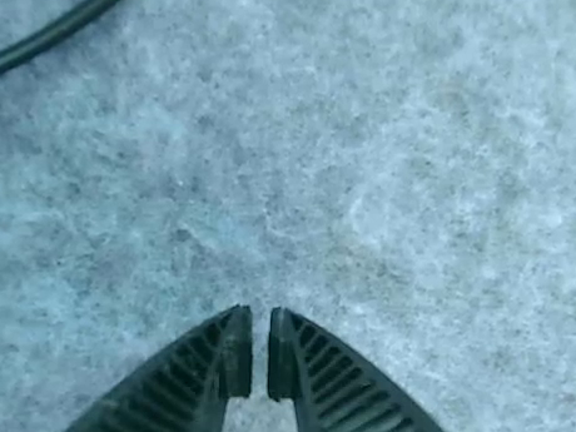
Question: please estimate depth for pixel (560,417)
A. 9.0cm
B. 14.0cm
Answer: B. 14.0cm

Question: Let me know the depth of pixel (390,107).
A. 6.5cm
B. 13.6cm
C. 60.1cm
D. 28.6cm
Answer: B. 13.6cm

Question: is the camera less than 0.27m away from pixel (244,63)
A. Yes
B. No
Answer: A. Yes

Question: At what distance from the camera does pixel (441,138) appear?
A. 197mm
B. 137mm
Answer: B. 137mm

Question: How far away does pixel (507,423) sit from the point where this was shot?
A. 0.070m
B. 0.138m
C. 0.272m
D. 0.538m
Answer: B. 0.138m

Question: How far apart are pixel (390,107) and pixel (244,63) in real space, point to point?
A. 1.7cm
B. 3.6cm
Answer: B. 3.6cm

